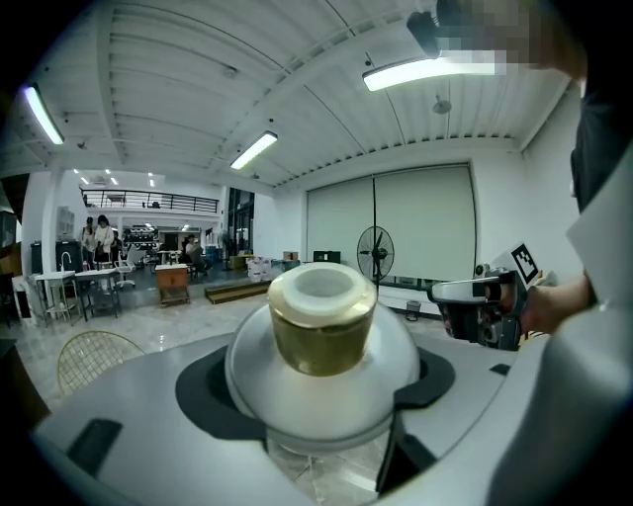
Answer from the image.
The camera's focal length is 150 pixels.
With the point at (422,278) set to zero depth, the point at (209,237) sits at 3.45 m.
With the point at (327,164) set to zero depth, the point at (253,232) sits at 2.22 m.
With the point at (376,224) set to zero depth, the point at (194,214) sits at 2.46 m.
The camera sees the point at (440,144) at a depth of 1.74 m.
